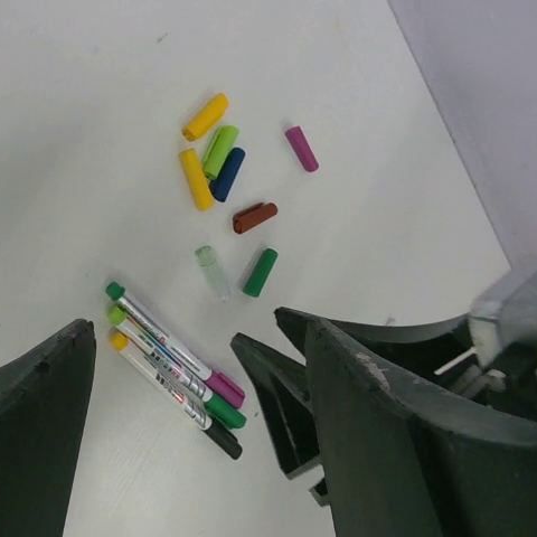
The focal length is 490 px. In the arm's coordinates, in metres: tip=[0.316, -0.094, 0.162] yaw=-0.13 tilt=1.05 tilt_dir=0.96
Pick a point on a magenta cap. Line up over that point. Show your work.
Magenta cap: at (294, 133)
Going straight down, the gripper lands at: (29, 304)
Error right in the picture ≈ 0.207 m
Error up in the picture ≈ 0.126 m
Picture right, in the arm's axes = (cos(yaw), sin(yaw)) = (cos(-0.13), sin(-0.13)) = (0.992, -0.130)
Picture up, in the arm's axes = (-sin(yaw), cos(yaw)) = (0.130, 0.992)
Move = error right * picture right + error up * picture up = 0.207 * (0.992, -0.130) + 0.126 * (0.130, 0.992) = (0.222, 0.098) m
Target = tip + move = (0.316, -0.094) + (0.222, 0.098) = (0.538, 0.004) m
Distance to move = sqrt(0.222^2 + 0.098^2) = 0.243 m
Lined up to begin with (within 0.02 m)? 0.243 >= 0.02, so no
